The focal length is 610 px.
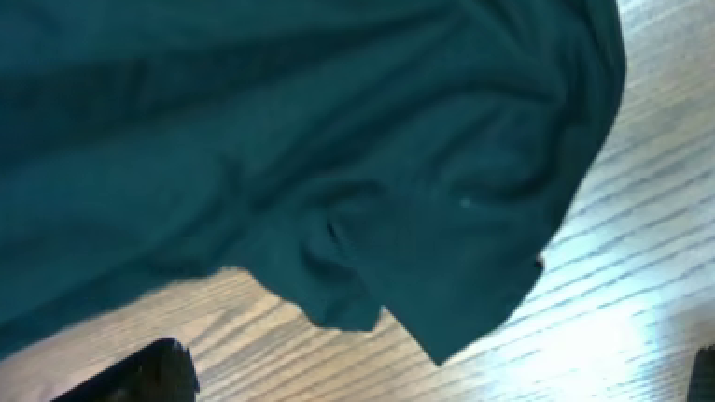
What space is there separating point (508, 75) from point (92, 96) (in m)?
0.242

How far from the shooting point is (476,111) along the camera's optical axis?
0.929 ft

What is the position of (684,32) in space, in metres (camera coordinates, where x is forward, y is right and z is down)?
(0.243, 0.143, -0.073)

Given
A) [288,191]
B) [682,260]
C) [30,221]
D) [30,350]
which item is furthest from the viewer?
[30,350]

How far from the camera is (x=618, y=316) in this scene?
30.0cm

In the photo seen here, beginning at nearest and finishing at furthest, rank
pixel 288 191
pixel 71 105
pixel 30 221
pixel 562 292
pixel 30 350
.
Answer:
1. pixel 562 292
2. pixel 288 191
3. pixel 71 105
4. pixel 30 221
5. pixel 30 350

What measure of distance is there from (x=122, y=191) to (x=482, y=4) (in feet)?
0.774

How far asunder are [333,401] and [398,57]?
219 millimetres

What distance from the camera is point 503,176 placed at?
0.289 metres

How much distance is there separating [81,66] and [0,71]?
0.195ft

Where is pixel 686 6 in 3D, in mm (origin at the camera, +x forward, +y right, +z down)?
(239, 142, -84)

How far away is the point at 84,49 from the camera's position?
36.0cm

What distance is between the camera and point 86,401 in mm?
78

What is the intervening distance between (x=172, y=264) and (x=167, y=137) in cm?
8.1

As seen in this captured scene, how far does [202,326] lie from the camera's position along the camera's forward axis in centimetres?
40.8

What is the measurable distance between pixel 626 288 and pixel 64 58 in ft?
1.103

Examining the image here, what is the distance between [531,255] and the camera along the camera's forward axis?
30.0cm

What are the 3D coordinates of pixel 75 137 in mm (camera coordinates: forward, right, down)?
(381, -164, -39)

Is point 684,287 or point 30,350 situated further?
point 30,350

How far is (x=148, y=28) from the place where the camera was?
340 millimetres

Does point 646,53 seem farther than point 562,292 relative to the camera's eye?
No

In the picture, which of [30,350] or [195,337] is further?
[30,350]

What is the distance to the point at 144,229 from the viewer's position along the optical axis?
38.0cm
